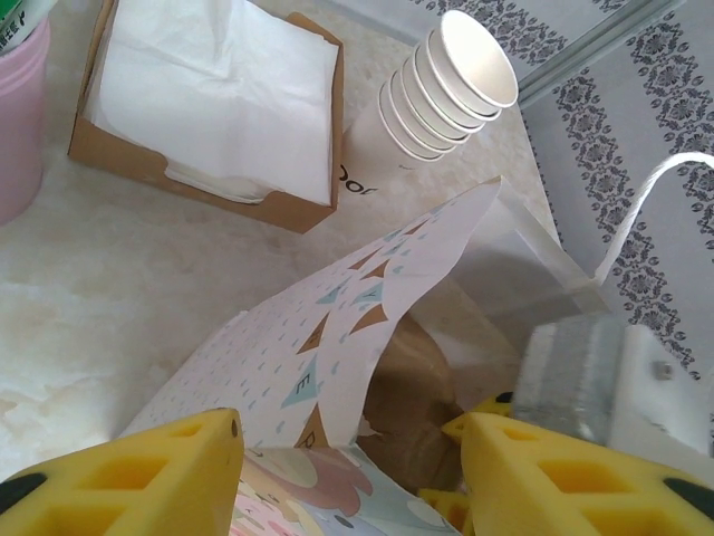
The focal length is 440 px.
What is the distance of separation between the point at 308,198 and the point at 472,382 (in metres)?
0.21

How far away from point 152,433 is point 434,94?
327 millimetres

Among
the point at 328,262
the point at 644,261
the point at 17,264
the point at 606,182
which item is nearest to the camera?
the point at 17,264

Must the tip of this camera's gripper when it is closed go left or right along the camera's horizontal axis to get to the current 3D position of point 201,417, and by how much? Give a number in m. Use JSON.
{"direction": "left", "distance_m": 0.030}

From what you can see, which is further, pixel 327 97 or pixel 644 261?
pixel 644 261

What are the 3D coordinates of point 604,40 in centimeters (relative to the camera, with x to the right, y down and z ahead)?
(42.9, -38.9, 73.1)

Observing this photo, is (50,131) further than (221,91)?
No

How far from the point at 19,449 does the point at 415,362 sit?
24.3 cm

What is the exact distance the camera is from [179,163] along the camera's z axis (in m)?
0.32

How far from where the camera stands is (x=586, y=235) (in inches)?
30.22

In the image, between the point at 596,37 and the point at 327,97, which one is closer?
the point at 327,97

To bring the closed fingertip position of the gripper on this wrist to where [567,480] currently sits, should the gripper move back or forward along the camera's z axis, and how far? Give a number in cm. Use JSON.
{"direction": "back", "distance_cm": 2.2}

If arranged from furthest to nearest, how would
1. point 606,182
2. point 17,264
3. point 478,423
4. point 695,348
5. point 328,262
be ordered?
point 606,182 → point 695,348 → point 328,262 → point 17,264 → point 478,423

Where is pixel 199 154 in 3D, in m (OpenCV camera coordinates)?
(-0.116, -0.090, 0.336)

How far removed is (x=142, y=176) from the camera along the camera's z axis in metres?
0.34

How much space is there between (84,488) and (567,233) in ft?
2.81

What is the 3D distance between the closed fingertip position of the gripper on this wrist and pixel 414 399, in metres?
0.15

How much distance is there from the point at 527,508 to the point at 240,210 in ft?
1.18

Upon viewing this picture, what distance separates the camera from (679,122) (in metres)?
0.66

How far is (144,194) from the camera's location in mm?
352

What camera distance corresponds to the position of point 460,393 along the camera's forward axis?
24.3 centimetres

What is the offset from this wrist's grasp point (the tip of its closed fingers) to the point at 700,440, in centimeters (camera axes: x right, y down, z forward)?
(9.7, 1.3, 2.8)

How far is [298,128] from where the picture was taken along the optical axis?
1.337 ft

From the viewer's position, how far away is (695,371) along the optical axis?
2.087ft

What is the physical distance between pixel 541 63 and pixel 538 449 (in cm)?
89.4

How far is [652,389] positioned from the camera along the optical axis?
11.5cm

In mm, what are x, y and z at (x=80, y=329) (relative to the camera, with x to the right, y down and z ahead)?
(-184, 40, 298)
